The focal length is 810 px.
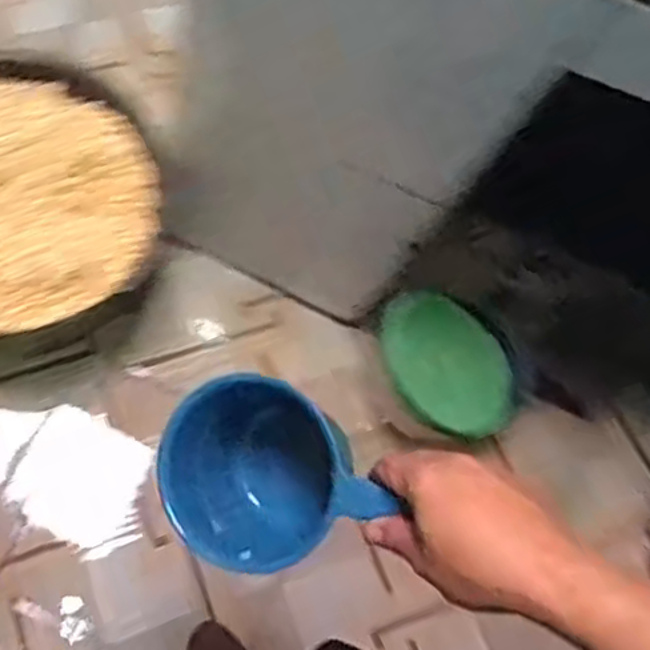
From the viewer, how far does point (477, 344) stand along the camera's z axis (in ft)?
4.551

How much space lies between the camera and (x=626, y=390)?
5.077 feet

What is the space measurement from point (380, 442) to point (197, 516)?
2.838ft

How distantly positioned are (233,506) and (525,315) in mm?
986

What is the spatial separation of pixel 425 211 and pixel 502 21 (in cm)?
33.5

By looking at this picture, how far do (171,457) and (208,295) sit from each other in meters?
0.856

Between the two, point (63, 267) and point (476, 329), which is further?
point (476, 329)

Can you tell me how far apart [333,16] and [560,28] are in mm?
300

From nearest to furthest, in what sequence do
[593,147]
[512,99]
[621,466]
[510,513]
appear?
[510,513], [512,99], [593,147], [621,466]

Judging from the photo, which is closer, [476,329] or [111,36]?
[476,329]

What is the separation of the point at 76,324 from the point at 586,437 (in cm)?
87.7

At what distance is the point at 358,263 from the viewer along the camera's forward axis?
1301mm

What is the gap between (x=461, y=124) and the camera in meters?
0.956

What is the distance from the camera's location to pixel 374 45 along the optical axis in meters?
0.975

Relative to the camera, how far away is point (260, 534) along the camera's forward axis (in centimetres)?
71.7

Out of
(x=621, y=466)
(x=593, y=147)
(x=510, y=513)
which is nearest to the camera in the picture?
(x=510, y=513)

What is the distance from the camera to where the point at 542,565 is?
0.489m

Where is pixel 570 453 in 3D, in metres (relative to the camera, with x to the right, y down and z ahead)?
(0.390, 0.203, 1.499)

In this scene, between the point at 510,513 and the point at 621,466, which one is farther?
the point at 621,466

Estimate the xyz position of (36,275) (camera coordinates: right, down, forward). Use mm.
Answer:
(-425, -72, 1146)

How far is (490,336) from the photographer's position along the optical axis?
4.597 feet

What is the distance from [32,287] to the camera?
3.735 feet

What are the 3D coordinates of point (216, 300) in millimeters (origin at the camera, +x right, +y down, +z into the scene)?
(-201, -47, 1486)
